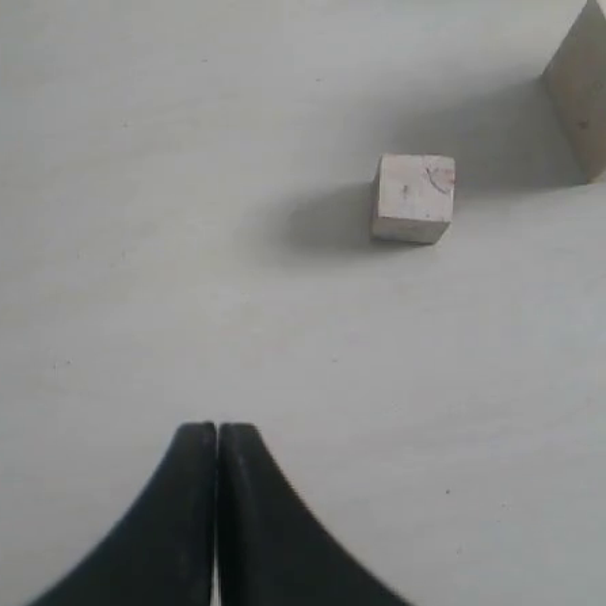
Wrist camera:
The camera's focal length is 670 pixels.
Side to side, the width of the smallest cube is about 41mm.
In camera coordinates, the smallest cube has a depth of 369mm.
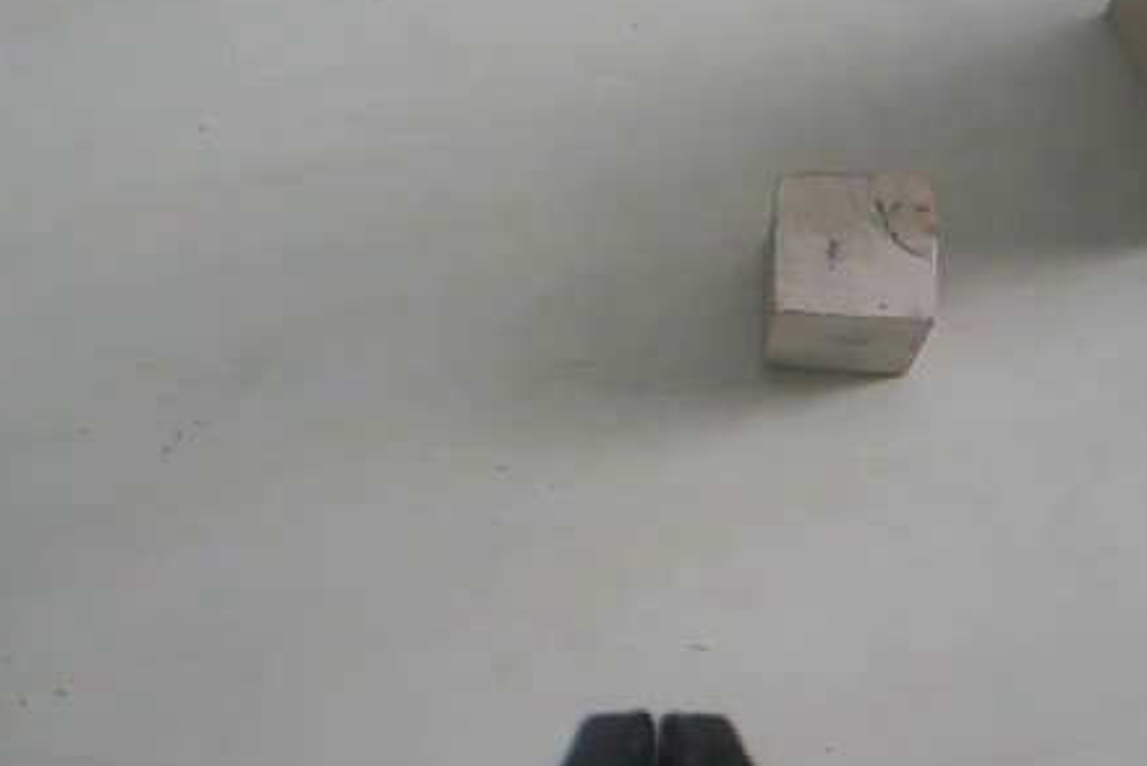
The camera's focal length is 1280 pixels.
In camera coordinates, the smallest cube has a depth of 318mm.
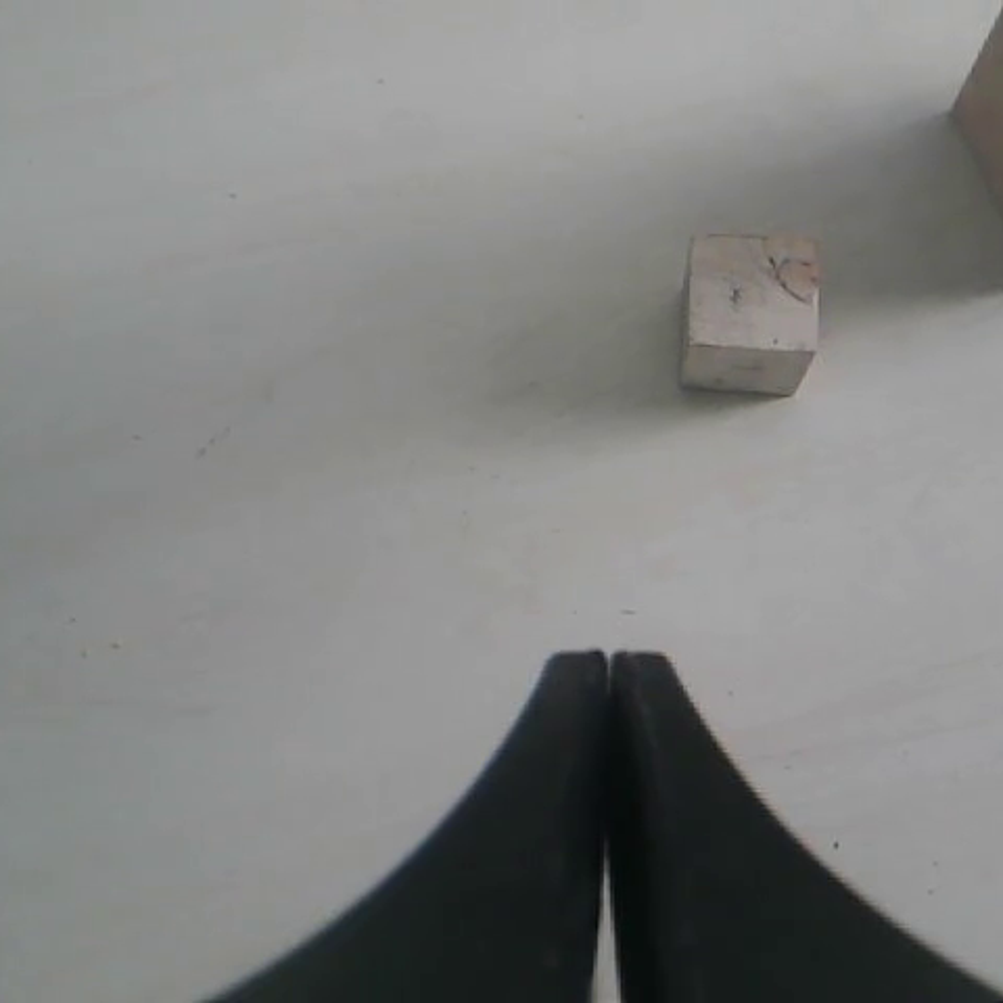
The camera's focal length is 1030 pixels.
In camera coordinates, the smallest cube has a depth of 322mm.
